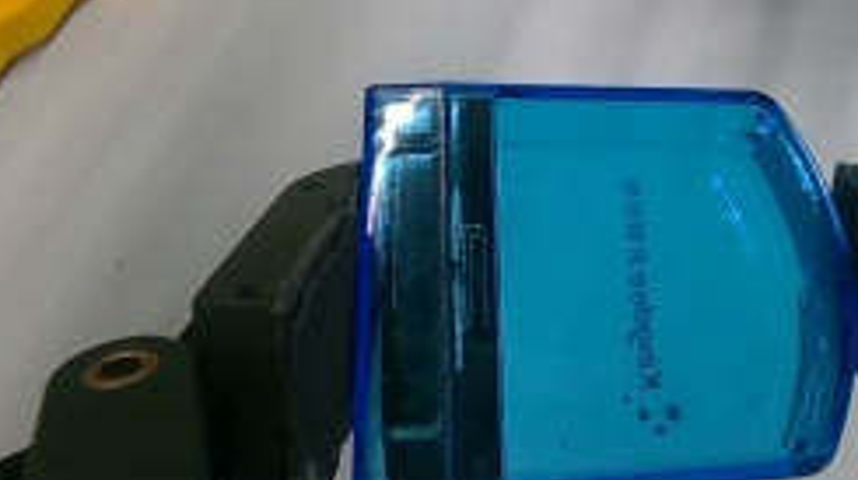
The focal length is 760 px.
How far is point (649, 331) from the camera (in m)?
0.081
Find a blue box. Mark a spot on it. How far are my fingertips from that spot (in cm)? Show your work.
Where the fingertips would meet: pixel (601, 219), depth: about 11.4 cm
Blue box: pixel (607, 292), depth: about 8.1 cm
Ahead = object depth - fingertip depth = 8.1 - 11.4 = -3.3 cm
Right of the fingertips: about -0.2 cm
Down from the fingertips: about 0.6 cm
Straight-line distance = sqrt(ahead^2 + right^2 + down^2) = sqrt((-3.3)^2 + (-0.2)^2 + 0.6^2) = 3.4 cm
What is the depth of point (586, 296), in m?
0.081
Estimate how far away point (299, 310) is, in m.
0.067
